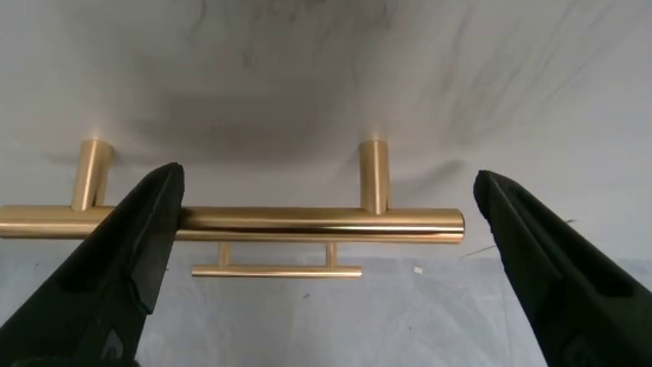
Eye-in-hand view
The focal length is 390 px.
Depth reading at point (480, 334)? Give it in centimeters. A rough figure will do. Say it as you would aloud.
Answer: fifty-five centimetres
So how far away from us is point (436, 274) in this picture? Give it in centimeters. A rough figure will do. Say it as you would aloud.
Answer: fifty-seven centimetres
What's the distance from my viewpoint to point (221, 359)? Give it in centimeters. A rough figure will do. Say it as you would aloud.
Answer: fifty-two centimetres
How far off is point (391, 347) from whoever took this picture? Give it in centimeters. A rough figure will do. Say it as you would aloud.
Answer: fifty-four centimetres
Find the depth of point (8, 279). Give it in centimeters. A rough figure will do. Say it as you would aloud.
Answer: fifty-four centimetres
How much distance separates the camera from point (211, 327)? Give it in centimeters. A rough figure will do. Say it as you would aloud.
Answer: fifty-three centimetres
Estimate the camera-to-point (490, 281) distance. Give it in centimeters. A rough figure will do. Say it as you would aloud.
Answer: fifty-seven centimetres
